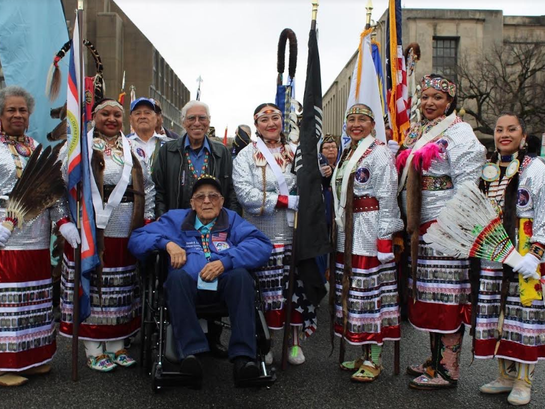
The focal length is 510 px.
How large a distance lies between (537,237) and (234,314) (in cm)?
199

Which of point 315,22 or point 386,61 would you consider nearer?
point 315,22

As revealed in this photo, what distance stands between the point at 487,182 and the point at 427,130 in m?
0.56

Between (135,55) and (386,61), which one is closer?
(386,61)

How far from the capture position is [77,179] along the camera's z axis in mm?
3637

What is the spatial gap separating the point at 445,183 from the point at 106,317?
106 inches

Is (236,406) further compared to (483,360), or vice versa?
(483,360)

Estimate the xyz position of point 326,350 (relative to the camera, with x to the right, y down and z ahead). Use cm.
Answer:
(48, 130, 454)

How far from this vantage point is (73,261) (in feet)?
12.7

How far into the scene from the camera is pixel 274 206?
3978 mm

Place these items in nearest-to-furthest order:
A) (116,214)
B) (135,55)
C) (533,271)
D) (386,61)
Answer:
(533,271), (116,214), (386,61), (135,55)

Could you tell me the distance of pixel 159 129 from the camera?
640cm

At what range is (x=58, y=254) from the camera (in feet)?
14.3

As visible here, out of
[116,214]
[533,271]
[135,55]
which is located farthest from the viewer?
[135,55]

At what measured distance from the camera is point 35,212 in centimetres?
355

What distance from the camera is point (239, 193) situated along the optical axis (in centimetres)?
410

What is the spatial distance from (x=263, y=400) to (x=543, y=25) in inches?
1395

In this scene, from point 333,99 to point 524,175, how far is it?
45.0 m

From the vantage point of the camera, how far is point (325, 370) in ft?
13.1

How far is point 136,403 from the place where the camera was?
331 cm

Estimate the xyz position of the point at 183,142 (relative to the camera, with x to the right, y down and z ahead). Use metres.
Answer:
(-0.77, -0.53, 4.39)

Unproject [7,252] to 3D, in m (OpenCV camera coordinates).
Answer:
(-1.84, 0.34, 3.49)

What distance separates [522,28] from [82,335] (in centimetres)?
3369
